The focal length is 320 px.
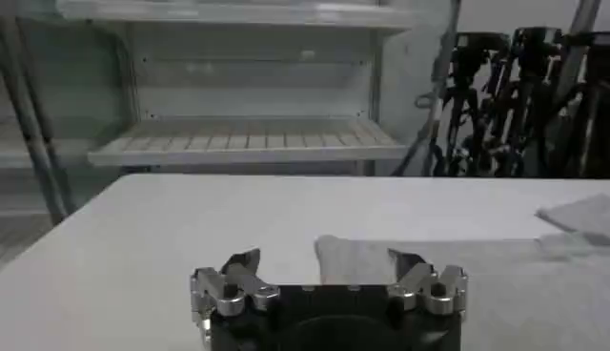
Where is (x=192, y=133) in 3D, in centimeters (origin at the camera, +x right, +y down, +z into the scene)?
(-37.2, -15.2, 102.5)

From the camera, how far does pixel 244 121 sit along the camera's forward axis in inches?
45.84

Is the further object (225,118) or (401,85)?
(225,118)

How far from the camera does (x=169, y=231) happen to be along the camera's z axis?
15.97 inches

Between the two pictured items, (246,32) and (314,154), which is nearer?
(314,154)

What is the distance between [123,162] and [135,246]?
584 mm

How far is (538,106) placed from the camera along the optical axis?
1199 millimetres

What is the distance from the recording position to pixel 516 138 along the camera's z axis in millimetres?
1141

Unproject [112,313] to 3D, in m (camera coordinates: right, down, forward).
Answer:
(-0.176, 0.121, 0.284)

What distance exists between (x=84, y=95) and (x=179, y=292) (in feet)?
2.69

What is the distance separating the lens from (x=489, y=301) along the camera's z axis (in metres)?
0.31

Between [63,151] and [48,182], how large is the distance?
0.268 ft

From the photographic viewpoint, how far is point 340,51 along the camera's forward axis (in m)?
1.19

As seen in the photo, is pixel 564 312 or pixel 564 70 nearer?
pixel 564 312

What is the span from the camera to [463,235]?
421mm

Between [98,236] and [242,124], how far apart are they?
79.6 cm

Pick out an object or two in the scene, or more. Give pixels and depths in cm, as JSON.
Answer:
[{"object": "cloth", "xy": [349, 258], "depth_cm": 36.7}]

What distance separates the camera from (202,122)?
114.1cm
